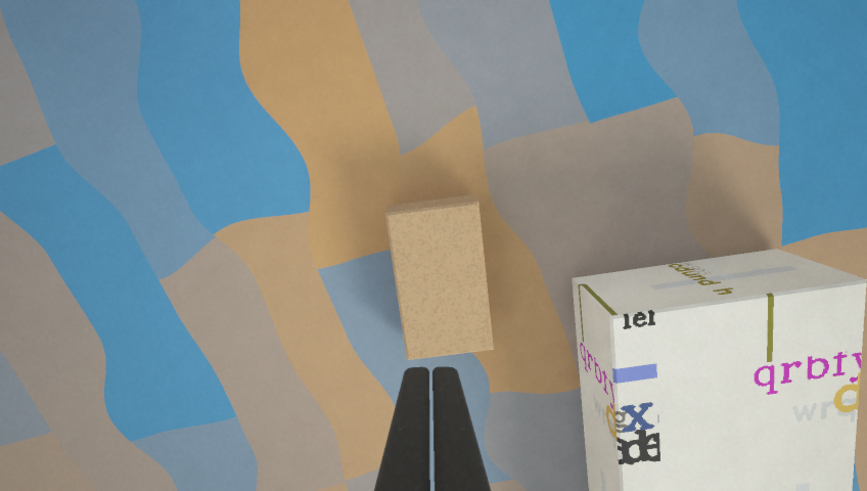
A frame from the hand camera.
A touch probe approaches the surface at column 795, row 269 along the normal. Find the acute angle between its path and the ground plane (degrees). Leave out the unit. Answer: 0
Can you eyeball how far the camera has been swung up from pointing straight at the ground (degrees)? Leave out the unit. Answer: 14
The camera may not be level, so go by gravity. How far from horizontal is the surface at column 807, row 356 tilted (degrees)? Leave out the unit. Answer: 0
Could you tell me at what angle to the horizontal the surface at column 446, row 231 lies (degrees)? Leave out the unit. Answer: 0
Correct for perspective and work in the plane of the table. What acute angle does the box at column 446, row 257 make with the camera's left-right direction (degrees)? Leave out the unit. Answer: 83
